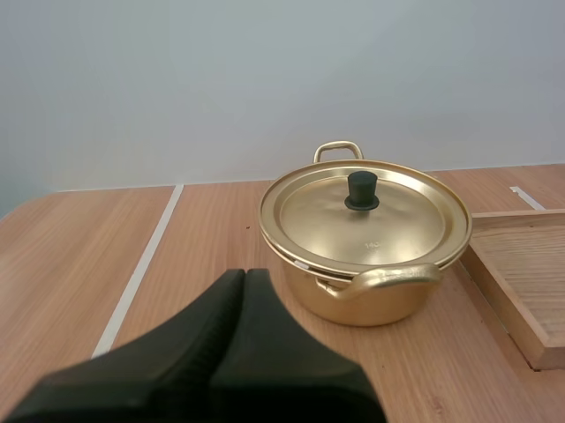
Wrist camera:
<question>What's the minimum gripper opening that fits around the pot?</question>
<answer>0.167 m</answer>
